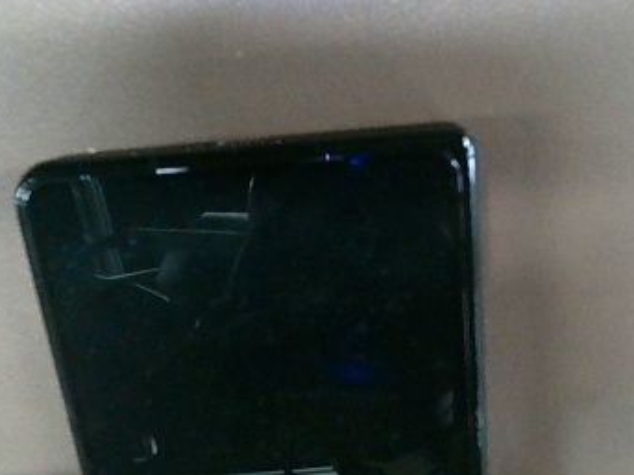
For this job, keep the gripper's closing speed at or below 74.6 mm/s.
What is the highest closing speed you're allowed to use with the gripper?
74.6 mm/s

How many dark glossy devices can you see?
I can see one dark glossy device.

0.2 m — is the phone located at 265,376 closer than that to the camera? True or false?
True.

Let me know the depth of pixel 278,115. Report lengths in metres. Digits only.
0.117

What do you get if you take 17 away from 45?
Taking 17 away from 45 leaves 28.

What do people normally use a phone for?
People normally use it to make calls, send messages and go online.

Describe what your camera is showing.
A dark, shiny, flat object that looks like a phone lies on a plain brownish-grey surface, with faint reflections on its face.

